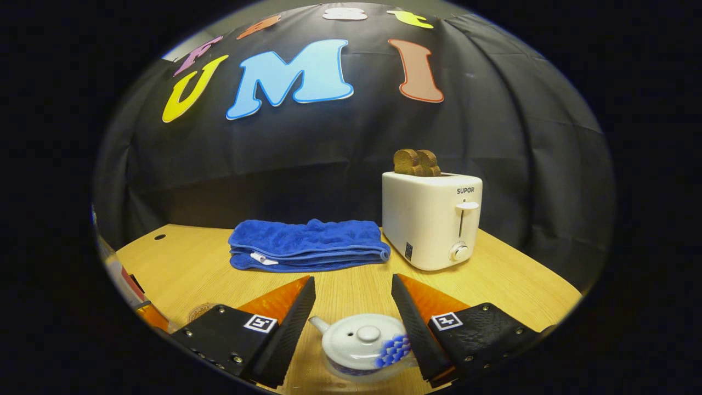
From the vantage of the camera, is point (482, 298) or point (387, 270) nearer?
point (482, 298)

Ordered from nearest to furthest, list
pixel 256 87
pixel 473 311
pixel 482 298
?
1. pixel 473 311
2. pixel 482 298
3. pixel 256 87

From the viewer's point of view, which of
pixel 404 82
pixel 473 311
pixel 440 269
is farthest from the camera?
pixel 404 82

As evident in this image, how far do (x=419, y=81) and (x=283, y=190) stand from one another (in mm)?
523

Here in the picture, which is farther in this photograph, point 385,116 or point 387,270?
point 385,116

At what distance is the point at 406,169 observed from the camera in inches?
11.88

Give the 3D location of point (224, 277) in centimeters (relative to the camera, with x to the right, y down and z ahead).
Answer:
(-21.5, 14.5, 21.4)

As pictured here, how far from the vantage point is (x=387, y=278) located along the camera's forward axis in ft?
0.783

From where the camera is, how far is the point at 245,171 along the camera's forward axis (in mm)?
376

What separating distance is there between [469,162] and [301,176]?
18.77 inches

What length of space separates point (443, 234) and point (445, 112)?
1.390ft

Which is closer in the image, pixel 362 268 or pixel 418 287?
pixel 418 287

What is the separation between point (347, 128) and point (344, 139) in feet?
0.105

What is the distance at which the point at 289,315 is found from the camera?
0.079m

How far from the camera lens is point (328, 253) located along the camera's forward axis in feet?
0.899

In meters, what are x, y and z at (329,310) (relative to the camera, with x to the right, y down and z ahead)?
(-0.026, 0.149, 0.174)

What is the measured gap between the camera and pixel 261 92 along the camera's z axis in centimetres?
32.7

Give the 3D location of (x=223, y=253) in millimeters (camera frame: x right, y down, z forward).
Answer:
(-278, 126, 294)

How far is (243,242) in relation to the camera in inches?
11.35

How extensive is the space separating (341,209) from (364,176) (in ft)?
0.350

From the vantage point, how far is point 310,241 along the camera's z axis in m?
0.314

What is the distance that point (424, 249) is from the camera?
0.231m

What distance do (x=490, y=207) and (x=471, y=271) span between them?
0.318 m
